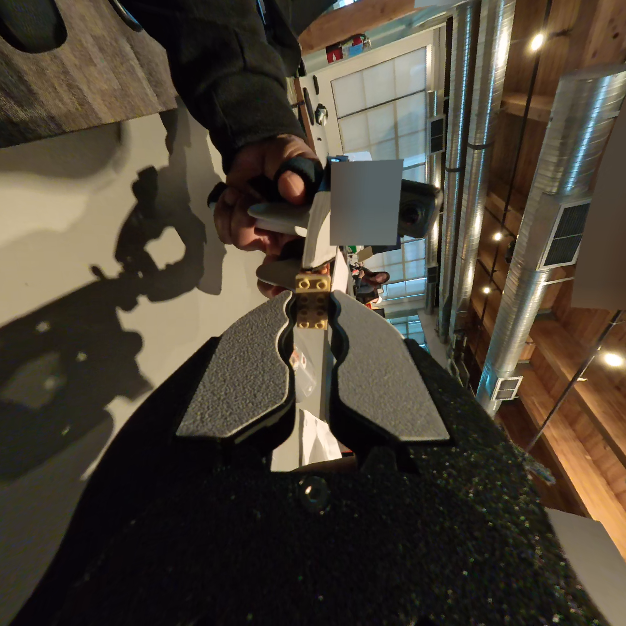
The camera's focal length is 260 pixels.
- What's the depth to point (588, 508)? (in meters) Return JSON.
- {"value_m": 3.188}
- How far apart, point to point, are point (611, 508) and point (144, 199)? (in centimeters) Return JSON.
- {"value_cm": 534.0}
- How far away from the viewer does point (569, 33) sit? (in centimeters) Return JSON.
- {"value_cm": 283.5}
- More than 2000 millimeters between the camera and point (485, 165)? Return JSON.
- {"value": true}
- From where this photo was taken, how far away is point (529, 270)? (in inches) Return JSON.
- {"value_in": 109.2}
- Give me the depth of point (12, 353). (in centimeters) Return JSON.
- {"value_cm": 11.7}
